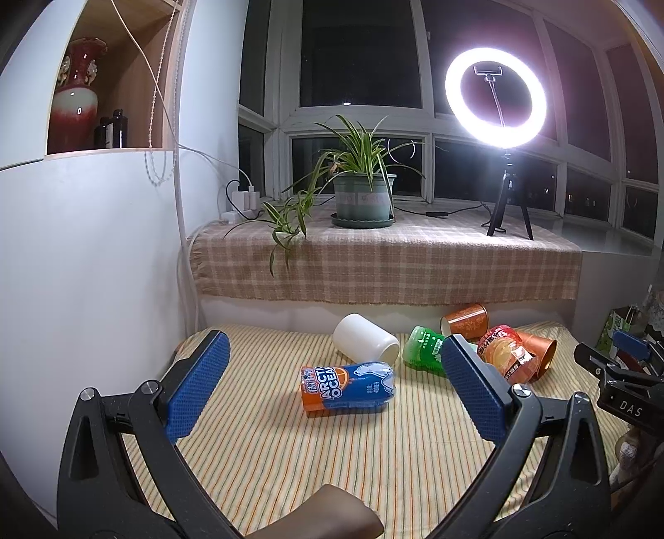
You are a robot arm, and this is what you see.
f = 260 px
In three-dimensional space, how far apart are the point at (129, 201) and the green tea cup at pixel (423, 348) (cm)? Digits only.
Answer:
53
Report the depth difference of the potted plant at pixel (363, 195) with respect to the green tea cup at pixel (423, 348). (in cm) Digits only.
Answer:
15
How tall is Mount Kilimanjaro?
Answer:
About 5,895 metres.
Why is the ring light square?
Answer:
It isn't; it's round.
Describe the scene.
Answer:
Black gripper jaws with blue pads reach over a striped cloth where cups and colorful containers lie scattered. Behind them, a leafy potted plant and a lit lamp on a stand sit on a cloth-covered ledge. Dark windows line the back, and a vase stands on a shelf to the left.
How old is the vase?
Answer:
The photo can't show the vase's age.
